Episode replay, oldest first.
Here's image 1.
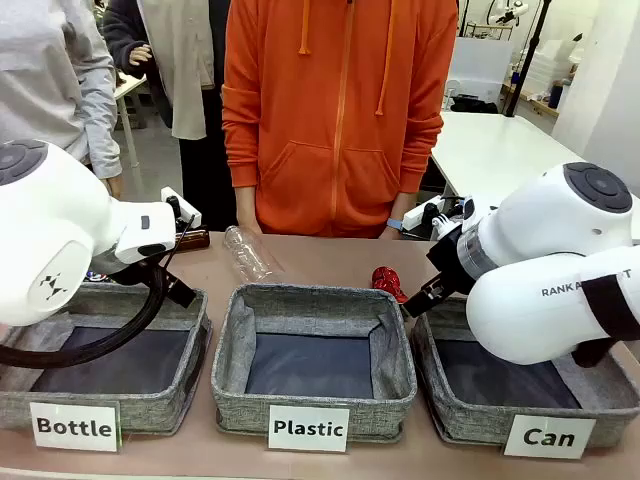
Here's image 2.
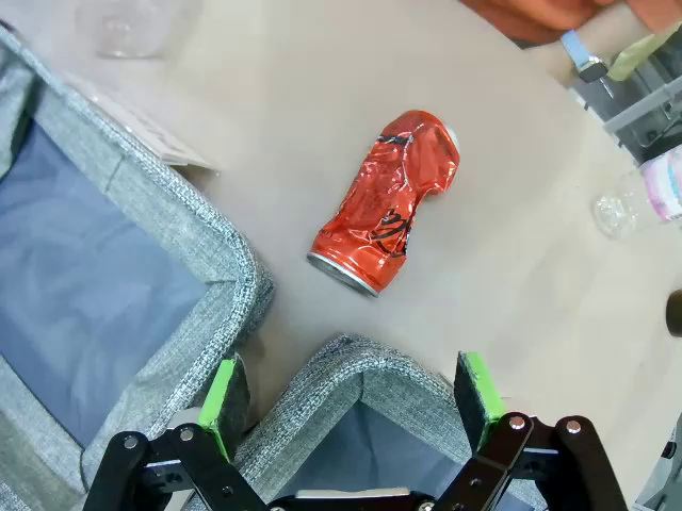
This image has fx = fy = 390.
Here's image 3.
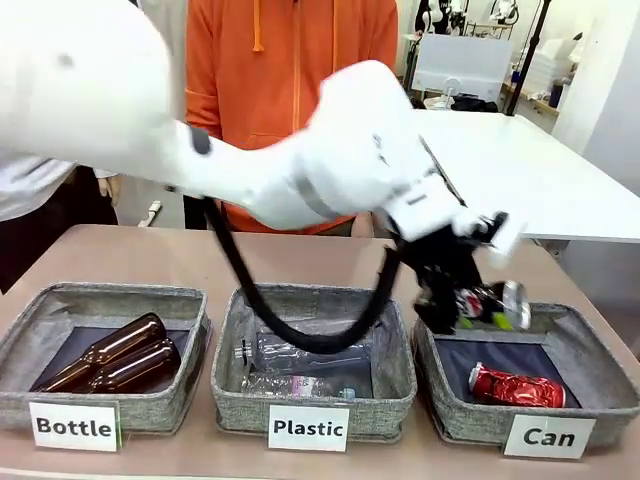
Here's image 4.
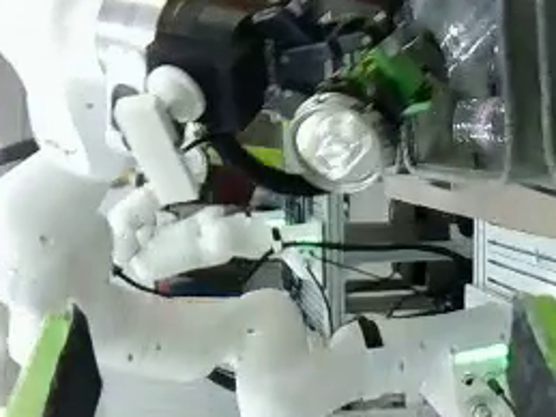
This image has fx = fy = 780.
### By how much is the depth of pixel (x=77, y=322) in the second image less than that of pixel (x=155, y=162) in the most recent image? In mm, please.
219

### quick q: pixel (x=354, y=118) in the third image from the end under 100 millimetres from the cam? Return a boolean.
false

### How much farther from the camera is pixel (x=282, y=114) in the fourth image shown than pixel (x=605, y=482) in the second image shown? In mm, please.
422

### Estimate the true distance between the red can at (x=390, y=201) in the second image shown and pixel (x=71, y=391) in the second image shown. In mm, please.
259

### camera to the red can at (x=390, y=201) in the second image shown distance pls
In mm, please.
233

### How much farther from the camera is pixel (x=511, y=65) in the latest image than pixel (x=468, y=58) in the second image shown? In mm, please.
217

